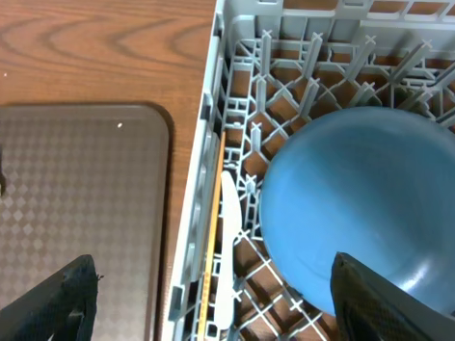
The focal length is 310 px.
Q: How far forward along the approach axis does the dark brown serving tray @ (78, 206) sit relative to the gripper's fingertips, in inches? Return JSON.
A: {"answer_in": 10.8}
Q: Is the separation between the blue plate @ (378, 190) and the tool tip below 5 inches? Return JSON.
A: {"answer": false}
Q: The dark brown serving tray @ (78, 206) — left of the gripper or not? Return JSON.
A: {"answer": true}
